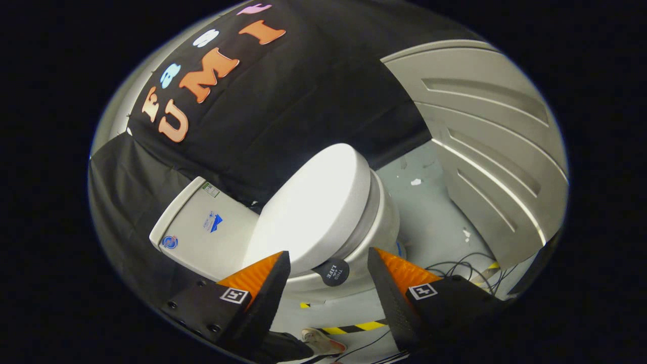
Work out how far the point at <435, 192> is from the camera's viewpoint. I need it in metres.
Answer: roughly 0.660 meters
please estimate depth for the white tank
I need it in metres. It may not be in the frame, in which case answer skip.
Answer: roughly 0.385 meters
